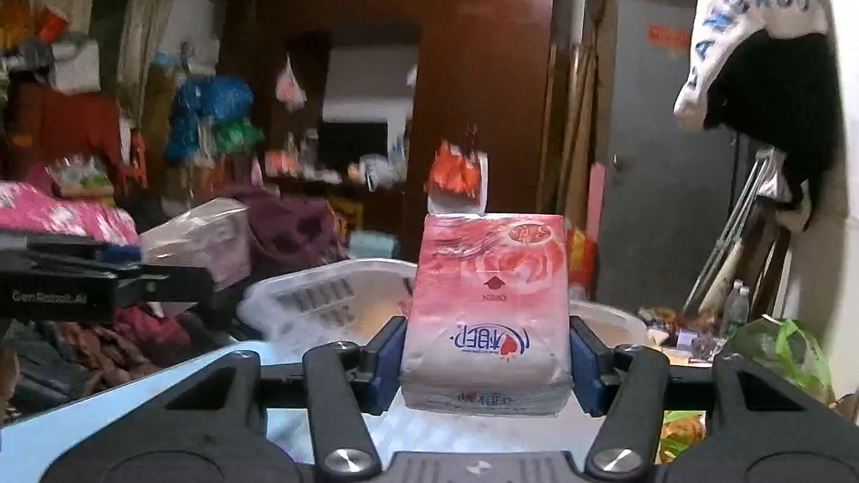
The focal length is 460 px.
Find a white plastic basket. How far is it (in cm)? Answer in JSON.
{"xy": [332, 293], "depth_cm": 40.8}
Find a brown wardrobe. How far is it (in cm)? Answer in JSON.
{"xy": [479, 54], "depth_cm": 245.0}
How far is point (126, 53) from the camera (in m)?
2.648
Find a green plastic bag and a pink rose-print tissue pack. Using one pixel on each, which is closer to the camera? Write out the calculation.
Green plastic bag: pixel (780, 355), depth ≈ 58.2 cm
Pink rose-print tissue pack: pixel (492, 299), depth ≈ 12.6 cm
Comparison: 12.6 < 58.2
Closer to the camera: pink rose-print tissue pack
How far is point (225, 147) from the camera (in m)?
2.750
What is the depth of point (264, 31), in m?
2.955
